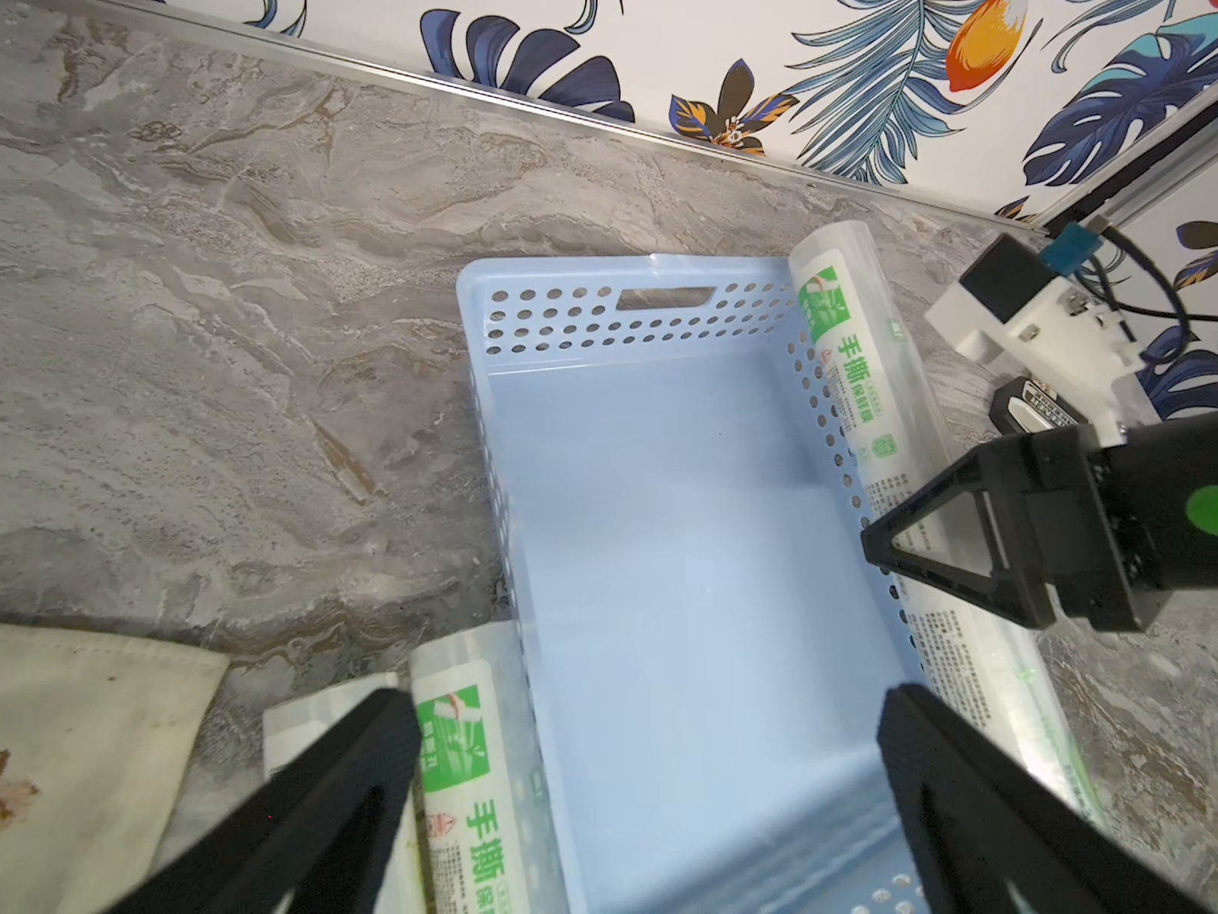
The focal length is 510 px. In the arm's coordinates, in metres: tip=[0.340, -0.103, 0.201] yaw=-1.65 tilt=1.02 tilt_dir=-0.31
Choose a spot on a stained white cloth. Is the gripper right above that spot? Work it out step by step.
Stained white cloth: at (65, 715)
Where the gripper would land: (541, 728)
Offset right in the picture ~ -0.170 m
Offset up in the picture ~ 0.005 m
Picture right, in the arm's axes = (cos(yaw), sin(yaw)) = (cos(-1.65), sin(-1.65)) = (-0.079, -0.997)
Picture up, in the arm's axes = (-sin(yaw), cos(yaw)) = (0.997, -0.079)
Move = offset right * picture right + offset up * picture up = -0.170 * (-0.079, -0.997) + 0.005 * (0.997, -0.079) = (0.018, 0.169) m
New position = tip + move = (0.340, -0.103) + (0.018, 0.169) = (0.358, 0.066) m
Length of the move = sqrt(0.018**2 + 0.169**2) = 0.170 m
Lined up (within 0.02 m)? 0.170 >= 0.02, so no
